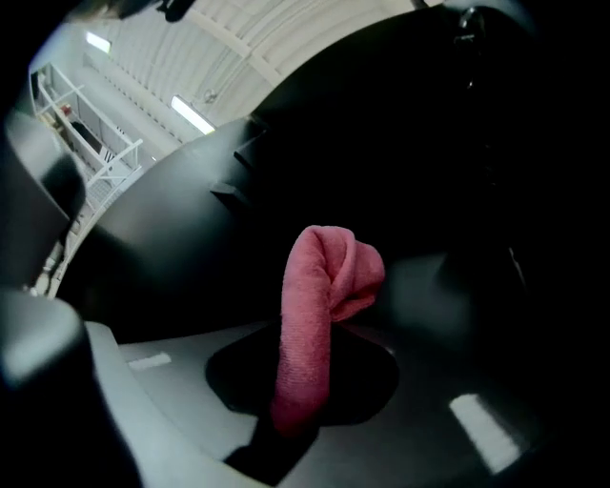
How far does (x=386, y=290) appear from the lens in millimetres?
208

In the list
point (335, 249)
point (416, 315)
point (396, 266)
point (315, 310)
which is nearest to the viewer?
point (315, 310)

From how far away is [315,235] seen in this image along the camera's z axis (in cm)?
9.5

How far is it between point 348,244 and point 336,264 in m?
0.016

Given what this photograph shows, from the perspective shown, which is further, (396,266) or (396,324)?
(396,266)

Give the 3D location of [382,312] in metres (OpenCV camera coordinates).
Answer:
(0.117, 0.102, 0.193)

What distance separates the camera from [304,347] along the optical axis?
63mm

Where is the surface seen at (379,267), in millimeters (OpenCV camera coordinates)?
(55, 16, 100)

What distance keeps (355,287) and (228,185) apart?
148 mm

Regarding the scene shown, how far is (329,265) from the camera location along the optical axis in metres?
0.091

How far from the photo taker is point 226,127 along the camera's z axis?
14.2cm

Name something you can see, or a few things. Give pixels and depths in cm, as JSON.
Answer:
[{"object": "pink cloth", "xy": [312, 306], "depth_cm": 7.2}]

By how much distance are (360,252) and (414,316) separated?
15.8 centimetres

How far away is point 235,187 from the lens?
0.137 m

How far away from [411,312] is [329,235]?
181mm

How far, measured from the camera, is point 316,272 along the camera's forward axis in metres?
0.082

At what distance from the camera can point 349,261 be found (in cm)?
9.1
